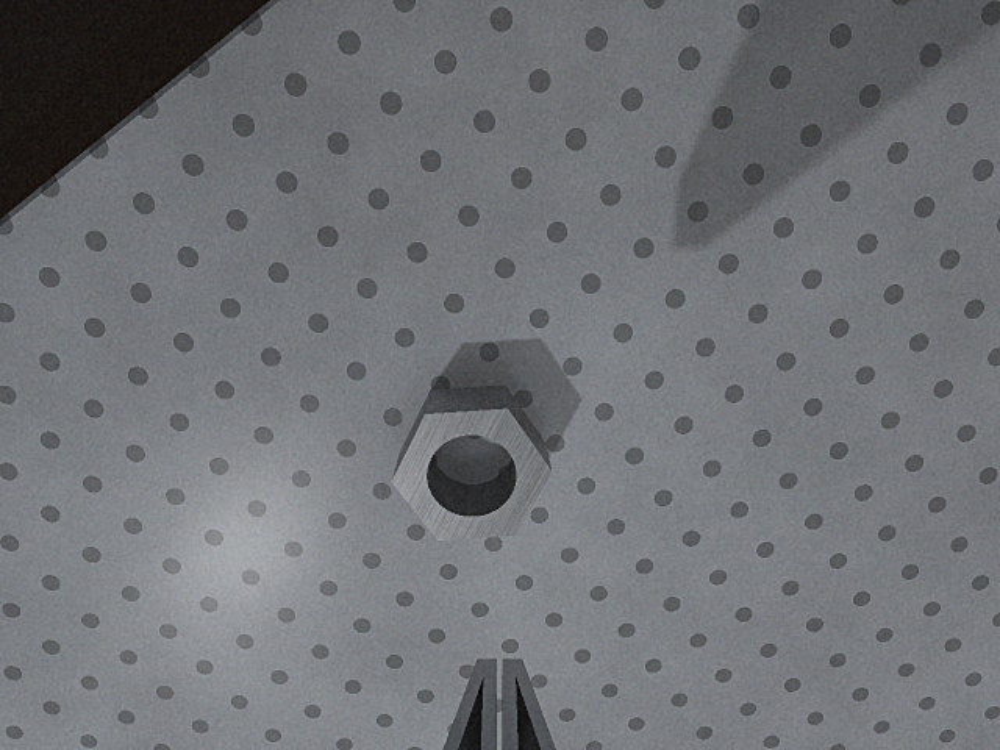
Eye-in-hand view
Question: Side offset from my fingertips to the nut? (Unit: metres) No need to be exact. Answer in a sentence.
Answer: The side offset from the fingertips to the nut works out to 0.01 meters left.

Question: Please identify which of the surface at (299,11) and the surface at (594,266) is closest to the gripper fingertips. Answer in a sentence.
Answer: Weighing the surface at (299,11) against the surface at (594,266), the one closer to the hand is the surface at (594,266).

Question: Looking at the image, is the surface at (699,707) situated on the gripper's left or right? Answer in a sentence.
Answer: The surface at (699,707) is positioned to the gripper's right.

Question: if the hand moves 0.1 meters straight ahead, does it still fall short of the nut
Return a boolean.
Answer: false

